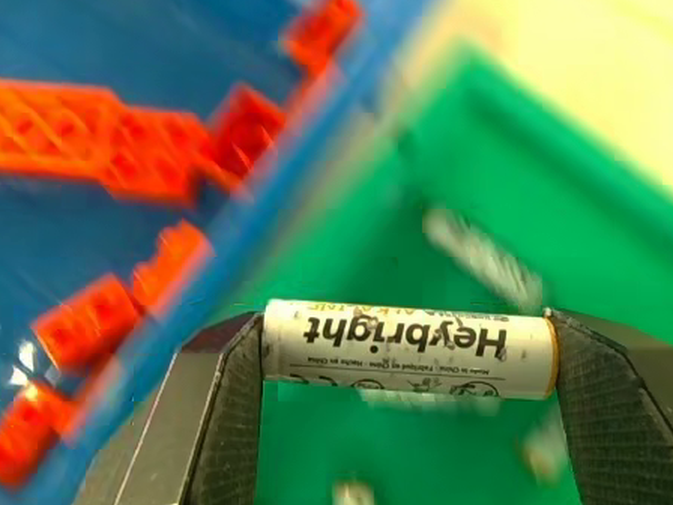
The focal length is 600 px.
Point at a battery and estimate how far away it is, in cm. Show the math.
Position in the image: (407, 347)
Edge pixels: (407, 391), (412, 309)
Apparent size = √((412 - 407)² + (391 - 309)²) = 82 px
Actual size ≈ 1.3 cm
Depth = focal length × actual size / apparent size = 600 × 1.3 / 82 = 9.5 cm
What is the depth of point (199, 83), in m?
0.217
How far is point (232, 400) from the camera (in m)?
0.075
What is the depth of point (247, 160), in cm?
20.0
